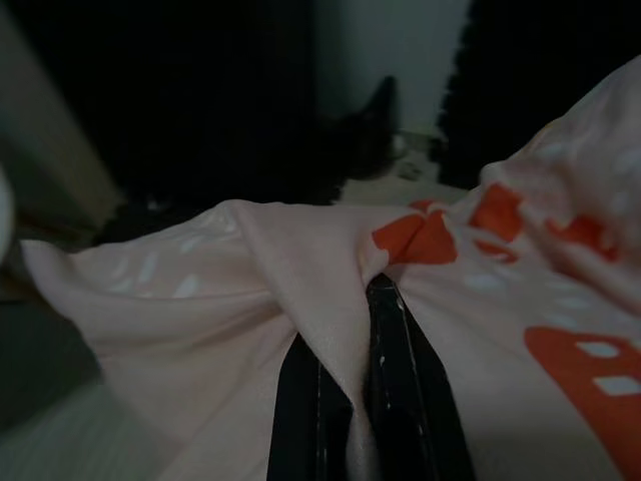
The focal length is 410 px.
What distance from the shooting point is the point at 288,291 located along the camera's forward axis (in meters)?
0.089

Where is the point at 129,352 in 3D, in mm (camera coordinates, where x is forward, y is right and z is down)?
(143, -68, 40)

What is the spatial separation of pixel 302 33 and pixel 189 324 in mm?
819

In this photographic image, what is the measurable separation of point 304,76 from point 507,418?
2.932ft

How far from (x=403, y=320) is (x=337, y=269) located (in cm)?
2.2

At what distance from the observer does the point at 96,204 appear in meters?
0.916

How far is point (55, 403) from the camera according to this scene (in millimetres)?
853

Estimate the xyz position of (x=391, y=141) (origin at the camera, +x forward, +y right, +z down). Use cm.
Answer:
(112.2, 18.3, -26.7)

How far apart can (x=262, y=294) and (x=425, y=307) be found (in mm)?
46

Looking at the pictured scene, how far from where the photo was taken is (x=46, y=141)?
821mm

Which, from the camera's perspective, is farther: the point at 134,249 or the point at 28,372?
the point at 28,372

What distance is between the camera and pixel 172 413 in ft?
0.424

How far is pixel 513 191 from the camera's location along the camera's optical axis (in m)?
0.201

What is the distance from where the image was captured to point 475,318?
11.3 cm

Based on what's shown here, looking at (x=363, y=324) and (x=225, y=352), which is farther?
(x=225, y=352)

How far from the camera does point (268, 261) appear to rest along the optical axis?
10.1cm

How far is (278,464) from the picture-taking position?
62 millimetres

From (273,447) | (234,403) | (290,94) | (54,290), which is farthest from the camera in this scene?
(290,94)

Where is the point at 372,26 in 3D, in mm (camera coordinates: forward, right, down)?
(885, 104, -462)

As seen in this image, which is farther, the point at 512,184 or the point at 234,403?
the point at 512,184

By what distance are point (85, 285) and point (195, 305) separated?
0.180 feet

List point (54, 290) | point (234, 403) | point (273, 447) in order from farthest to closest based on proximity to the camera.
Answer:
point (54, 290) > point (234, 403) > point (273, 447)

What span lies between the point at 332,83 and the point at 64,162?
621mm
